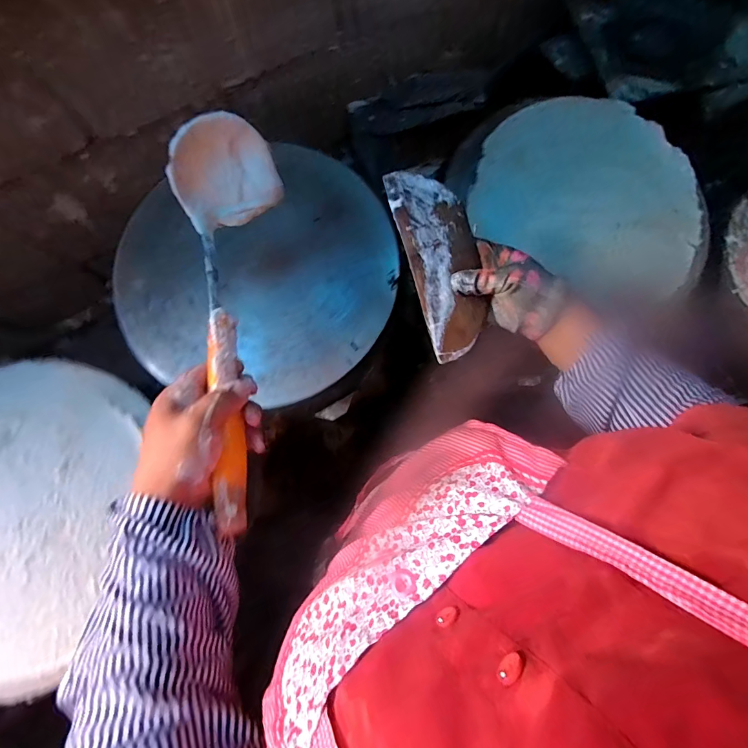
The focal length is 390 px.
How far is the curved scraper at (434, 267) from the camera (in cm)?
39.3
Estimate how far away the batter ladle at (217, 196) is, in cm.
34.4
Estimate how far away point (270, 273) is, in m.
0.50
